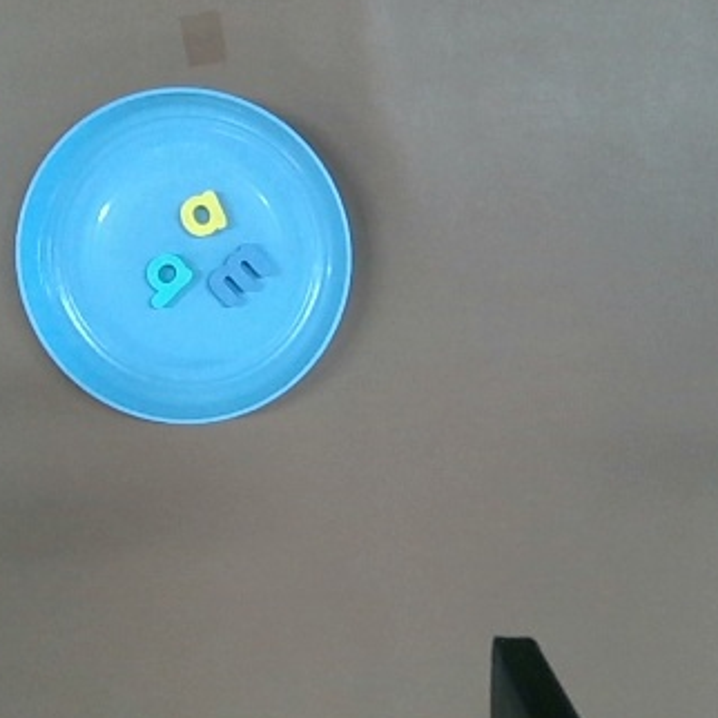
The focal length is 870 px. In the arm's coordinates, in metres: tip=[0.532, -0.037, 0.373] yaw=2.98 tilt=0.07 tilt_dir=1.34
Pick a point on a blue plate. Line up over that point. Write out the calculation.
Blue plate: at (76, 324)
Spot straight below the gripper: (280, 339)
Gap right in the picture ≈ -0.125 m
Gap up in the picture ≈ 0.012 m
Picture right, in the arm's axes = (cos(yaw), sin(yaw)) = (cos(2.98), sin(2.98)) = (-0.987, 0.161)
Picture up, in the arm's axes = (-sin(yaw), cos(yaw)) = (-0.161, -0.987)
Move = gap right × picture right + gap up × picture up = -0.125 × (-0.987, 0.161) + 0.012 × (-0.161, -0.987) = (0.121, -0.032) m
Goal = tip + move = (0.532, -0.037) + (0.121, -0.032) = (0.653, -0.069) m
Length of the move = √(0.121² + (-0.032)²) = 0.125 m
Lined up already (within 0.02 m)? 0.125 ≥ 0.02, so no
